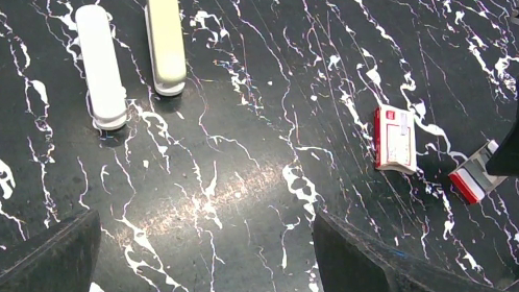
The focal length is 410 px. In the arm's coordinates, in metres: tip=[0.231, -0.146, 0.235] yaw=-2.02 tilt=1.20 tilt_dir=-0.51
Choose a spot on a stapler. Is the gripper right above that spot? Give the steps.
Stapler: at (101, 64)
Spot straight below the gripper: (163, 271)
Offset right in the image ~ -0.065 m
Offset up in the image ~ 0.170 m
Image right, in the arm's axes = (cos(yaw), sin(yaw)) = (cos(-2.02), sin(-2.02)) = (-0.434, -0.901)
Image up, in the arm's axes = (-sin(yaw), cos(yaw)) = (0.901, -0.434)
Move = offset right * image right + offset up * image up = -0.065 * (-0.434, -0.901) + 0.170 * (0.901, -0.434) = (0.181, -0.015) m
Goal = tip + move = (0.231, -0.146) + (0.181, -0.015) = (0.412, -0.161) m
Length of the move = sqrt(0.181**2 + (-0.015)**2) = 0.182 m
Lined up (within 0.02 m)? 0.182 >= 0.02, so no
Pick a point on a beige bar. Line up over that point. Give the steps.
Beige bar: at (165, 48)
Spot straight below the gripper: (163, 271)
Offset right in the image ~ -0.011 m
Offset up in the image ~ 0.192 m
Image right, in the arm's axes = (cos(yaw), sin(yaw)) = (cos(-2.02), sin(-2.02)) = (-0.434, -0.901)
Image up, in the arm's axes = (-sin(yaw), cos(yaw)) = (0.901, -0.434)
Move = offset right * image right + offset up * image up = -0.011 * (-0.434, -0.901) + 0.192 * (0.901, -0.434) = (0.178, -0.073) m
Goal = tip + move = (0.231, -0.146) + (0.178, -0.073) = (0.409, -0.219) m
Length of the move = sqrt(0.178**2 + (-0.073)**2) = 0.192 m
Lined up before the move (within 0.02 m)? 0.192 >= 0.02, so no
